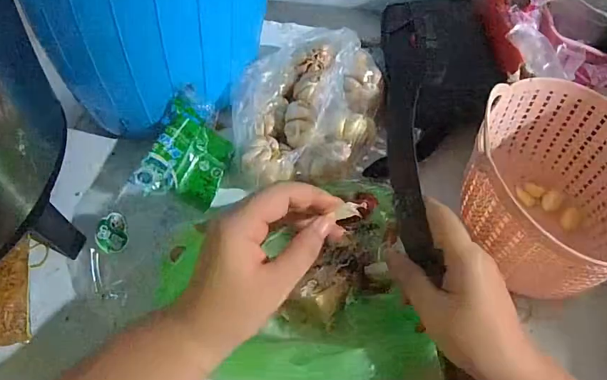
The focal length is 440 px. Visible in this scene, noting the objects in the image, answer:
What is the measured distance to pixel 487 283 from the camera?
26.7cm

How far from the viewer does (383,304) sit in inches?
13.64

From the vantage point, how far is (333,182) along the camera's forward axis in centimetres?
39.0

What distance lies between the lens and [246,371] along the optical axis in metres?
0.316

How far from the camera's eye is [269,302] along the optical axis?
27.3 centimetres

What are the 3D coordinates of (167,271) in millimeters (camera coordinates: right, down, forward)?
(-114, 64, 348)

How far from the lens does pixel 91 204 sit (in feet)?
1.342

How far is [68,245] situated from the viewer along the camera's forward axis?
0.387m

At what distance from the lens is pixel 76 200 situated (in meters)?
0.413

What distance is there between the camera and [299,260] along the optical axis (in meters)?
0.281
